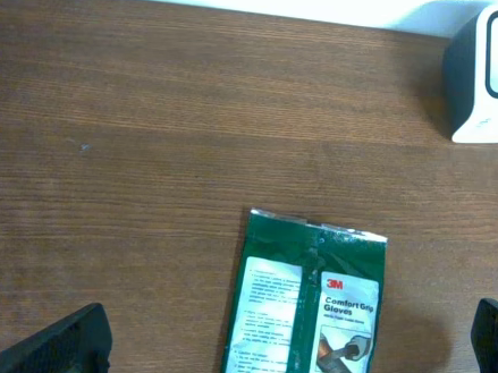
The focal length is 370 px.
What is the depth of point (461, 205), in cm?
40.2
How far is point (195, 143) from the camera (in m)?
0.361
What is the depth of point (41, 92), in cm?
34.3
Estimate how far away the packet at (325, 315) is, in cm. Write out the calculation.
Actual size ≈ 13.5 cm
Edge pixels: (233, 301), (377, 324)
Size in pixels = √((377 − 233)² + (324 − 301)²) = 146 px
Depth = focal length × actual size / size in pixels = 370 × 13.5 / 146 = 34.2 cm
